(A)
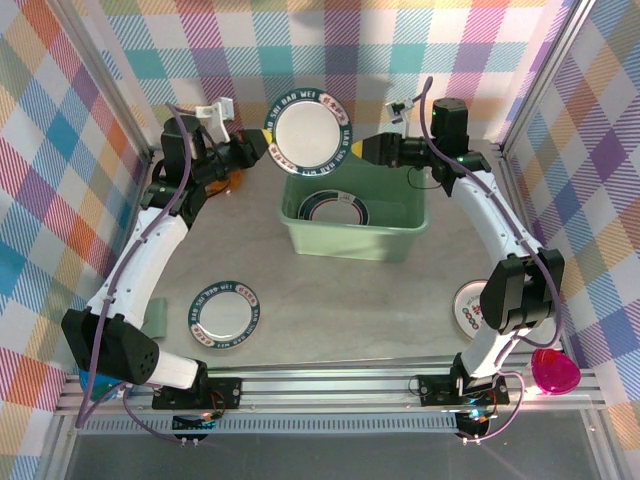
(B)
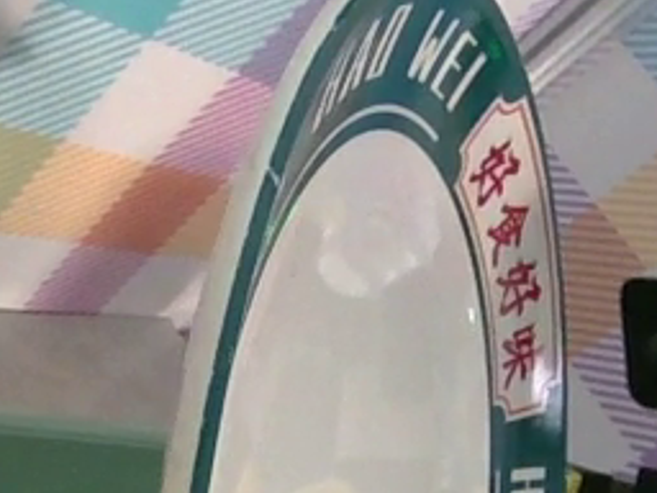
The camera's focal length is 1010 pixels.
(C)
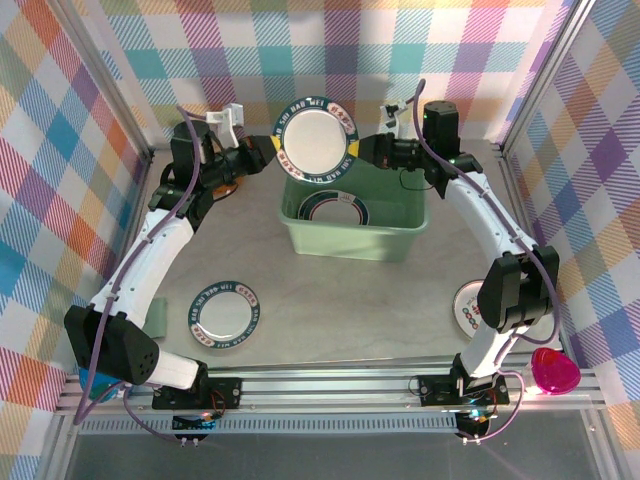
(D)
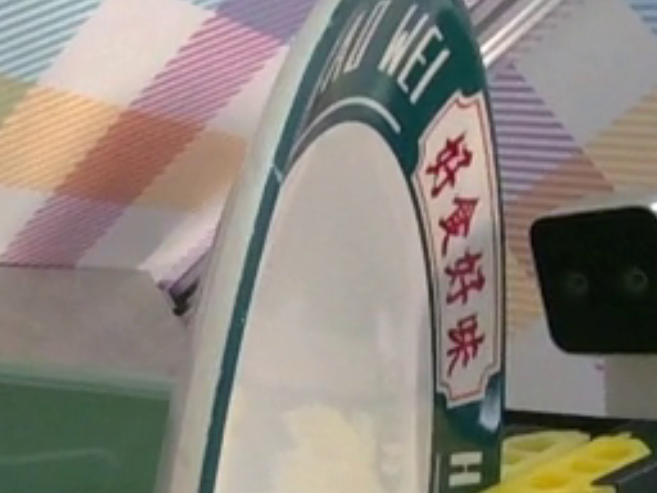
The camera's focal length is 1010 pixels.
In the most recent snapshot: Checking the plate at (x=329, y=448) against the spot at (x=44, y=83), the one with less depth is the plate at (x=329, y=448).
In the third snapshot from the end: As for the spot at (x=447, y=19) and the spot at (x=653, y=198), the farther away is the spot at (x=653, y=198).
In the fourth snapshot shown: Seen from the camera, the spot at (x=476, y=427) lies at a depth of 0.232 meters.
